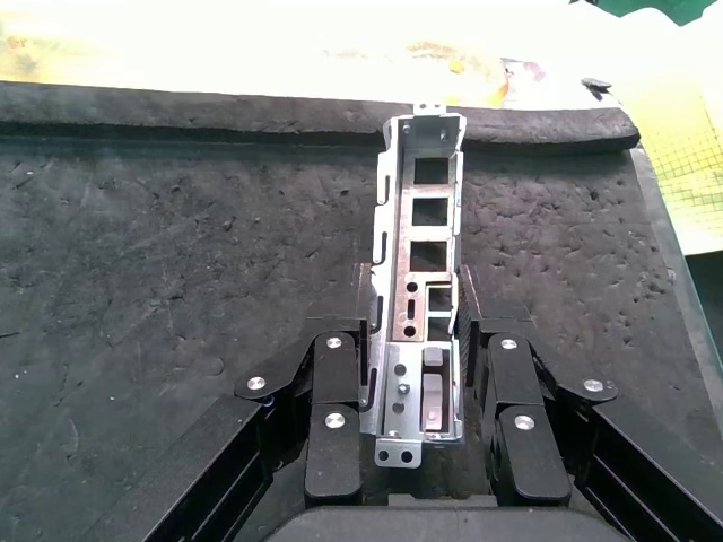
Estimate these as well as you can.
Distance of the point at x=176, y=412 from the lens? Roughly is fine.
Depth: 17 cm.
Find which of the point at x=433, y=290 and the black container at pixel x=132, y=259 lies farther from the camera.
The black container at pixel x=132, y=259 is the more distant one.
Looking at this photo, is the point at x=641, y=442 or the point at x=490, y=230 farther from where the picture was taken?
I'd go with the point at x=490, y=230.
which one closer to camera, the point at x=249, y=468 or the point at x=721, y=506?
The point at x=721, y=506 is closest.
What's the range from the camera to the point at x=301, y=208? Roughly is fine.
Roughly 21 cm.
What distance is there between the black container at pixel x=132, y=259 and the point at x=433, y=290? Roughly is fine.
About 11 cm apart.
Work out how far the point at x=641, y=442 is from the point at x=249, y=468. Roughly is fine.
About 7 cm, straight-line.
